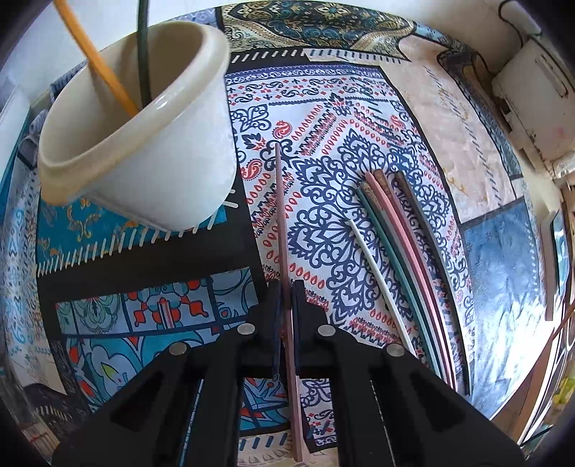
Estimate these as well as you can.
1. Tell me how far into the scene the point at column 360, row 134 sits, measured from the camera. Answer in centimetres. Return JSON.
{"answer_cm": 16.1}
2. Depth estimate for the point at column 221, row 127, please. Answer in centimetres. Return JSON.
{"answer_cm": 8.9}
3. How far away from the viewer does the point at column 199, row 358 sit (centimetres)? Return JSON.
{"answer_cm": 6.6}
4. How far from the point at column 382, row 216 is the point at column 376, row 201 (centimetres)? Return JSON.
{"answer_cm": 1.2}
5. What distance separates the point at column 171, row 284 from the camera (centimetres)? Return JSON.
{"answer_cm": 12.4}
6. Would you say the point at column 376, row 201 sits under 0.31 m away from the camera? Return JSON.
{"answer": true}
